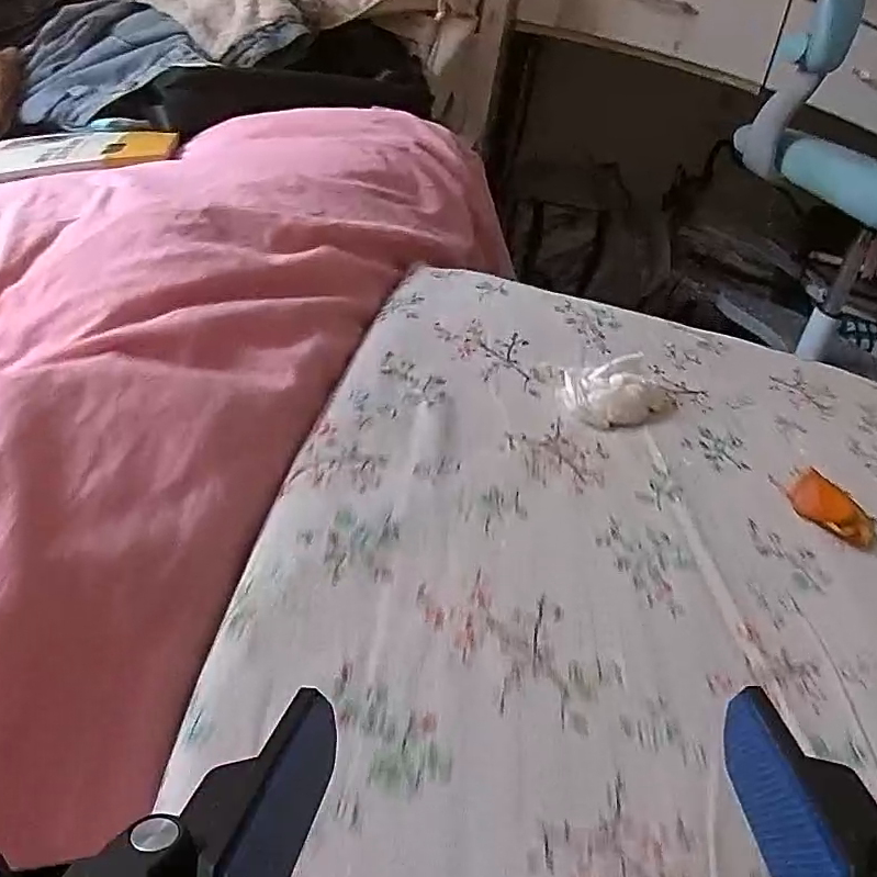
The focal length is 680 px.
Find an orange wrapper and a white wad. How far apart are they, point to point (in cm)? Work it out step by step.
Orange wrapper: at (830, 504), depth ≈ 33.1 cm
White wad: at (616, 396), depth ≈ 35.5 cm
Gap across the image ≈ 12.6 cm
Depth gap = 35.5 − 33.1 = 2.4 cm
Distance = √(gap across the image² + depth gap²) = √(12.6² + 2.4²) = 12.8 cm
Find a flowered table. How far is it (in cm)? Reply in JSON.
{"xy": [641, 690], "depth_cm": 24.4}
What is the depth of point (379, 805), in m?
0.191
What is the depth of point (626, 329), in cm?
42.7
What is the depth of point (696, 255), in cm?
132.1
